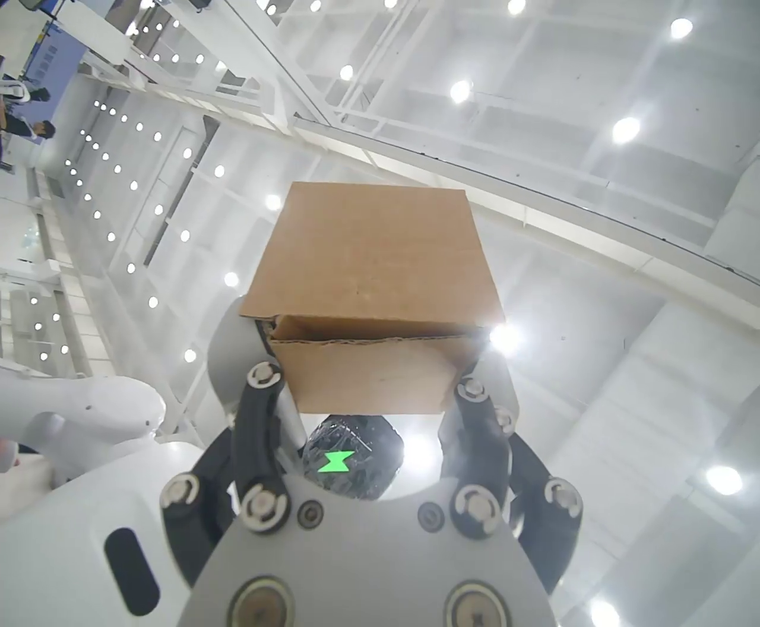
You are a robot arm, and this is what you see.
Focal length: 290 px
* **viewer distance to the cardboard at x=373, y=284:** 96 mm
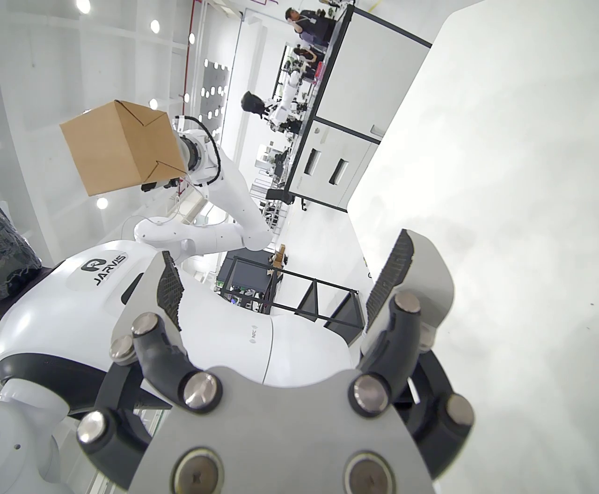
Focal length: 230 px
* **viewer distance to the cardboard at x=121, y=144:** 216 mm
